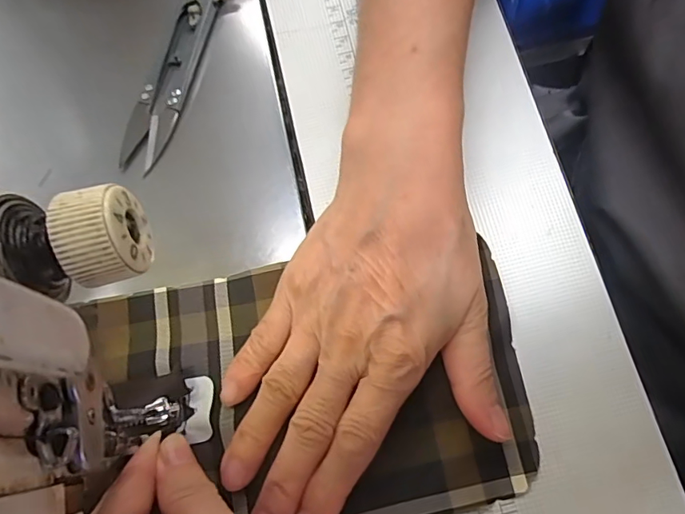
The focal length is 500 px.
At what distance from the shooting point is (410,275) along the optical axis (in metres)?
0.189

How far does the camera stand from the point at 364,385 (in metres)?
0.192

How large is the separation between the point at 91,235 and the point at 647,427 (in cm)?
20.4

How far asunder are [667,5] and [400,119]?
128mm

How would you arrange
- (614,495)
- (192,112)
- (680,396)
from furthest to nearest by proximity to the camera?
(680,396) → (192,112) → (614,495)

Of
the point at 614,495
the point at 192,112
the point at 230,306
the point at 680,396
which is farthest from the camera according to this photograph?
the point at 680,396

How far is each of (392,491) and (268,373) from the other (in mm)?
68

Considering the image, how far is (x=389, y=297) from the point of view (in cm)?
18.9

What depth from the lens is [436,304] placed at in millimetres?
188

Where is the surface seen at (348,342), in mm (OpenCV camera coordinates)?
(2, 33, 193)

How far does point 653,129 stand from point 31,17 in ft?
1.085

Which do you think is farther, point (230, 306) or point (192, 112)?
point (192, 112)

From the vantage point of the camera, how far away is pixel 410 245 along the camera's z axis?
189mm

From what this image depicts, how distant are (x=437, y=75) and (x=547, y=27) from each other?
41.8 centimetres

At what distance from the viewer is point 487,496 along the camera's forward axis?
0.191 m

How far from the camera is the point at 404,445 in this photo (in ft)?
0.656

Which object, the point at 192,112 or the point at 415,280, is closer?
the point at 415,280

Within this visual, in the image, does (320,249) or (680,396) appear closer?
(320,249)

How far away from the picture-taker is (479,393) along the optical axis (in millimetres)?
189

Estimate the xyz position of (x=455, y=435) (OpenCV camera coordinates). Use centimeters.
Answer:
(4.6, 7.3, 19.9)

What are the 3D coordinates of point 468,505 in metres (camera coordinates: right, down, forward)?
(0.050, 0.098, 0.190)

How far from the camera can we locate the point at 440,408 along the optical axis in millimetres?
203

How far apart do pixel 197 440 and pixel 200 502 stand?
1.45 inches
